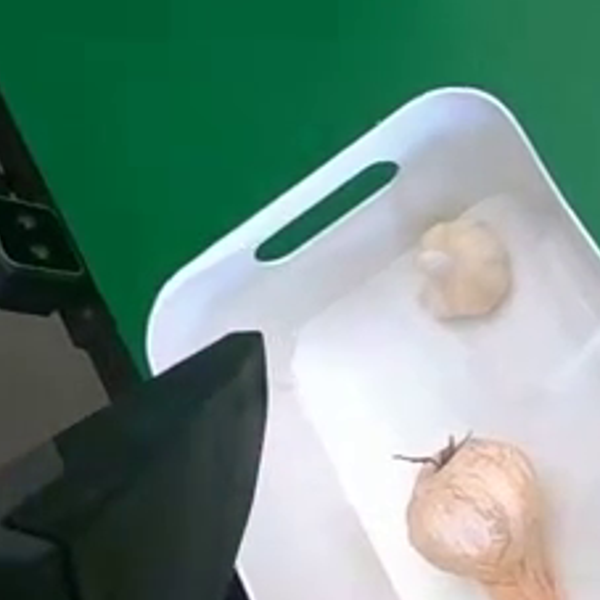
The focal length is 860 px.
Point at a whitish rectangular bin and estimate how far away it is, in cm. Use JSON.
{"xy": [556, 376], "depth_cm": 30.7}
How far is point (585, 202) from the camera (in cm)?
32.1
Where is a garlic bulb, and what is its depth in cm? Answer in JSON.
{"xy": [479, 500], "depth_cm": 26.6}
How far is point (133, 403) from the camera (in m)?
0.08
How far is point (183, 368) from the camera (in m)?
0.09
